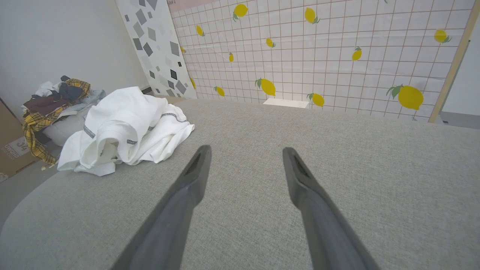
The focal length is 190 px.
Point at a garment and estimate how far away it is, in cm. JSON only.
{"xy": [137, 126], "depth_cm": 29.1}
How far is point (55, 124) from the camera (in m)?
1.13
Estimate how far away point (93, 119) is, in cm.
33.0
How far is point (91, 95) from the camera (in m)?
1.25
